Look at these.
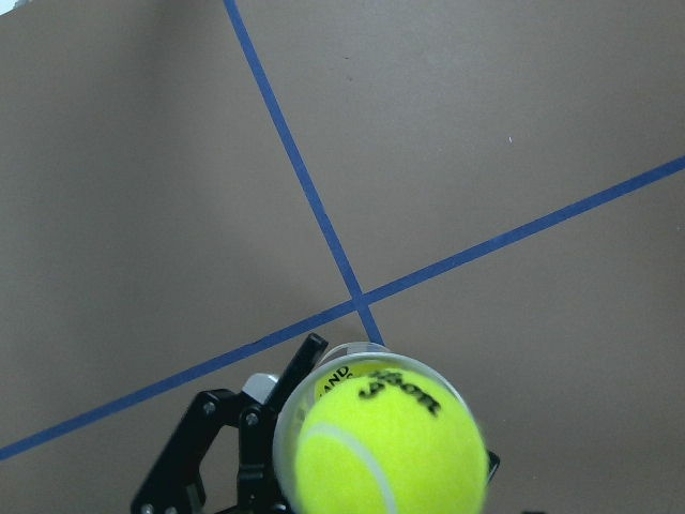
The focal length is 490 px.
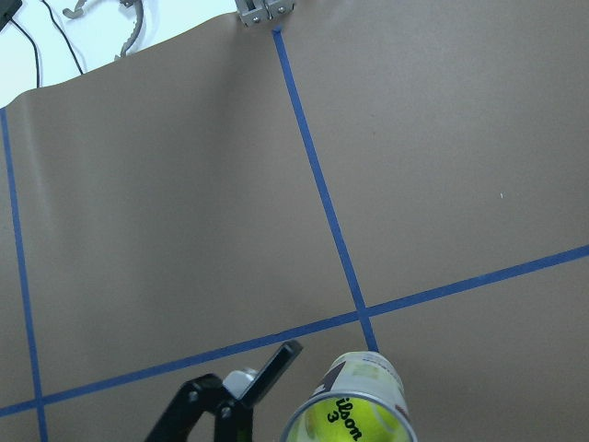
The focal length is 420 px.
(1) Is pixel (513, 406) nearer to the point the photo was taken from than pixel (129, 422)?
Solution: yes
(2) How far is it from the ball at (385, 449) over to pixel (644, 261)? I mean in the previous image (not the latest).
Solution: approx 33.4 cm
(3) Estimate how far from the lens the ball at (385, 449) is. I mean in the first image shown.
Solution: 16.2 cm.
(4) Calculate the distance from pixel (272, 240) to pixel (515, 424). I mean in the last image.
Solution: Close to 30.7 cm.
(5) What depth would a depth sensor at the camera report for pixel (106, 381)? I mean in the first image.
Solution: Its depth is about 43.0 cm.
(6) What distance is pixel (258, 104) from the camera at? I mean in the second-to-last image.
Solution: 44.8 cm, roughly.
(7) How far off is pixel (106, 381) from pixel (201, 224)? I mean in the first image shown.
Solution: They're about 16.0 cm apart.
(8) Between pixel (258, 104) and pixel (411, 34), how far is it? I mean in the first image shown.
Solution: Straight line: 15.1 cm.
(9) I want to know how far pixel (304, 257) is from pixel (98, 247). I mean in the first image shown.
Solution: Roughly 19.0 cm in a straight line.
